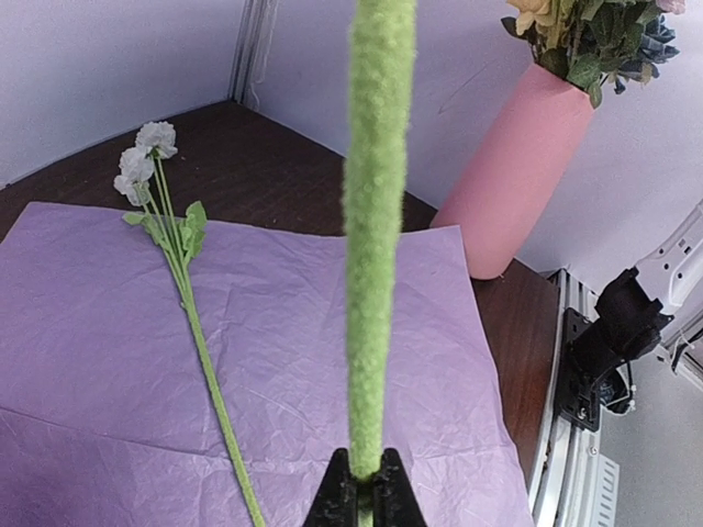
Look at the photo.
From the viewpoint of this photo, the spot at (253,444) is 25 centimeters away.
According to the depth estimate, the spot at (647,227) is 47 centimeters from the camera.
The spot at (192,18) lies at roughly 47 centimeters from the camera.
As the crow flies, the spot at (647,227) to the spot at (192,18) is 83 centimeters.
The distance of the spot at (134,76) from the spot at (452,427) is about 64 centimeters.
